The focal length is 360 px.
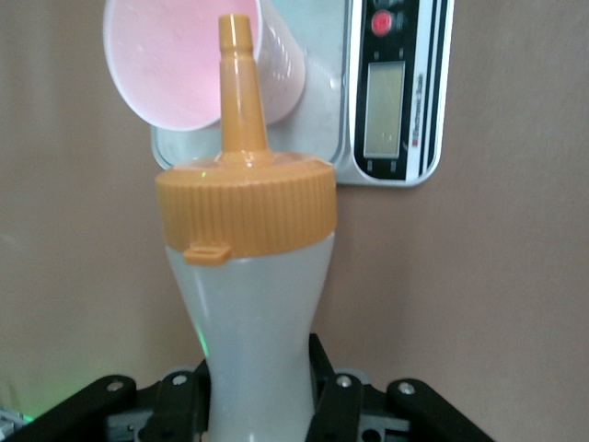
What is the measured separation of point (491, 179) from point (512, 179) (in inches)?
0.43

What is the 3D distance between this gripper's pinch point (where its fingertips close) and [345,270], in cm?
10.9

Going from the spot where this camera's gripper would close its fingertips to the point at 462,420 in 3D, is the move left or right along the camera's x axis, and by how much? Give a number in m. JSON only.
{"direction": "right", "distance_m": 0.056}

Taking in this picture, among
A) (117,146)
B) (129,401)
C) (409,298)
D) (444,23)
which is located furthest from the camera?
(117,146)

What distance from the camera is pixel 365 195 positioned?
246 millimetres

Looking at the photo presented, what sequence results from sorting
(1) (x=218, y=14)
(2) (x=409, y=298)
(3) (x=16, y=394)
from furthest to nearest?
(3) (x=16, y=394), (2) (x=409, y=298), (1) (x=218, y=14)

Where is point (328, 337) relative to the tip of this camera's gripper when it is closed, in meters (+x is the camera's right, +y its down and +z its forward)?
(0.035, 0.028, 0.108)

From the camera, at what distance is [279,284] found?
0.314ft

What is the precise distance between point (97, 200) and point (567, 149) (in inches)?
14.69

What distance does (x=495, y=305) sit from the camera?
22.6cm

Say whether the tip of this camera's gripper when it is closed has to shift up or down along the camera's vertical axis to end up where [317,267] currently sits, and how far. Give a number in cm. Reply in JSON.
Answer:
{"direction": "up", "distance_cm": 4.7}

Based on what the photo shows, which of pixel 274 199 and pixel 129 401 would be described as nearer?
pixel 274 199

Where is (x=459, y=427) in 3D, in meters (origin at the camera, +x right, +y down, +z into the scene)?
(0.043, 0.054, 0.093)

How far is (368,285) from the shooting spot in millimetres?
255

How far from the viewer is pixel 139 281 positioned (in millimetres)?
335

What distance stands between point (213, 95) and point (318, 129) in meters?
0.075

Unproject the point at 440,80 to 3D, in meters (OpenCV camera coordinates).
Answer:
(0.082, -0.081, 0.202)

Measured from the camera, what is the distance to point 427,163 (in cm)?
21.0

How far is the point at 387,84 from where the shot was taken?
211 mm

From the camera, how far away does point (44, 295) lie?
392mm

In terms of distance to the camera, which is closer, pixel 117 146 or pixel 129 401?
pixel 129 401

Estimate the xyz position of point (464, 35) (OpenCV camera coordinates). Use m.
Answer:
(0.100, -0.111, 0.210)

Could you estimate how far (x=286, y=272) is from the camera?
0.095m

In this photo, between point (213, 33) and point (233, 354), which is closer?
point (233, 354)

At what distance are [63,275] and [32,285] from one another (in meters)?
0.057

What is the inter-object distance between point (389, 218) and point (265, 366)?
0.162m

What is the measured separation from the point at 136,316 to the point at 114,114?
0.622ft
